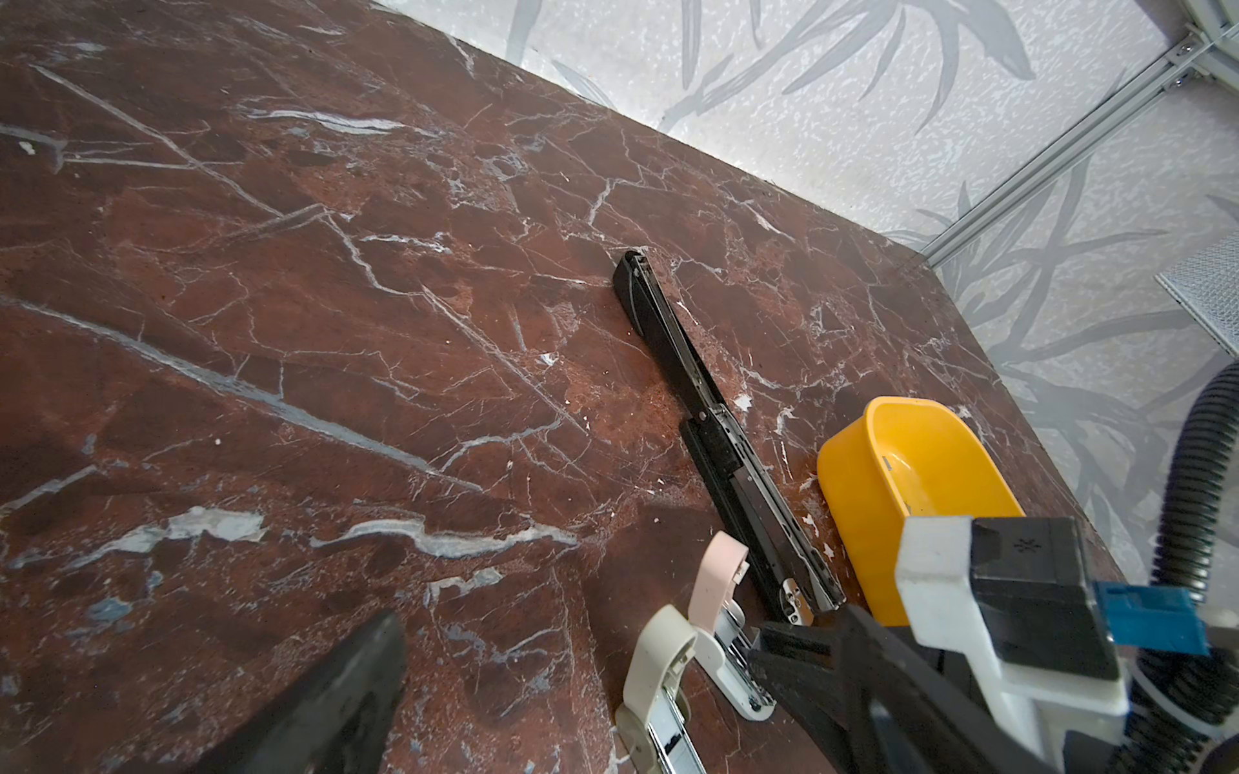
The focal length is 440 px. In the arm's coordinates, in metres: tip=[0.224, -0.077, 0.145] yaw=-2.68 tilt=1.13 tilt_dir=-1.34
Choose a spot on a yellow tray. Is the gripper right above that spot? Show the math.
Yellow tray: at (905, 463)
Going straight down, the gripper lands at: (476, 678)
Error right in the image ≈ 0.377 m
Error up in the image ≈ 0.170 m
Image right, in the arm's axes = (cos(yaw), sin(yaw)) = (cos(-2.68), sin(-2.68)) = (-0.895, -0.445)
Image up, in the arm's axes = (-sin(yaw), cos(yaw)) = (0.445, -0.895)
Move = error right · image right + error up · image up = 0.377 · (-0.895, -0.445) + 0.170 · (0.445, -0.895) = (-0.262, -0.320) m
New position = tip + move = (0.224, -0.077) + (-0.262, -0.320) = (-0.038, -0.397) m
Length of the move = √((-0.262)² + (-0.320)²) = 0.414 m
Lined up (within 0.02 m)? 0.414 ≥ 0.02, so no
